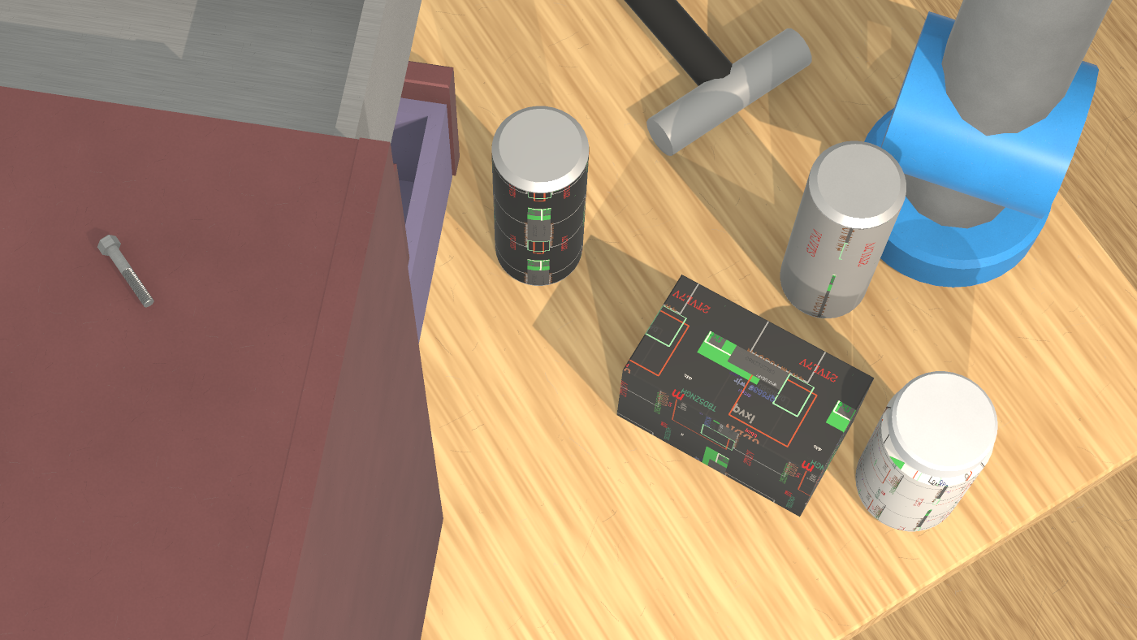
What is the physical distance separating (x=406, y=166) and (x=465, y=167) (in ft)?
0.533

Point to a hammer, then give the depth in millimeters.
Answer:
[712,73], 1170 millimeters

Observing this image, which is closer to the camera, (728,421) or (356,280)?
(356,280)

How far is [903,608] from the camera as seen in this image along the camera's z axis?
5.695 ft

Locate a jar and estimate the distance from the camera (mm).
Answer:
[926, 451], 985 mm

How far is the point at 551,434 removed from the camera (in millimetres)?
1103

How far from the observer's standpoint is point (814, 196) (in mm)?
1019

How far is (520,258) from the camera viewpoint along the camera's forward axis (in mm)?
1103

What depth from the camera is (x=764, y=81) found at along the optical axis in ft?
3.843

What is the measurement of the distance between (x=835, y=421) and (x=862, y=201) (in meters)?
0.121

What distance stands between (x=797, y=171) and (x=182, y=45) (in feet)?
1.589

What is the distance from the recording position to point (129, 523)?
0.604 m

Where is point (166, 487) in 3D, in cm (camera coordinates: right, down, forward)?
(-12.9, 5.4, 60.9)

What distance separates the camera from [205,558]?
60.0 cm

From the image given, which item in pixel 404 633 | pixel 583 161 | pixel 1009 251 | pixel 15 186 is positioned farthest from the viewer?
pixel 1009 251

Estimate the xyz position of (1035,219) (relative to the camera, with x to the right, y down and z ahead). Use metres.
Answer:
(0.277, -0.060, 1.124)

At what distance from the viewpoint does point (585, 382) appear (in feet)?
3.660

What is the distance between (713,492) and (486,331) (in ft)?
0.544
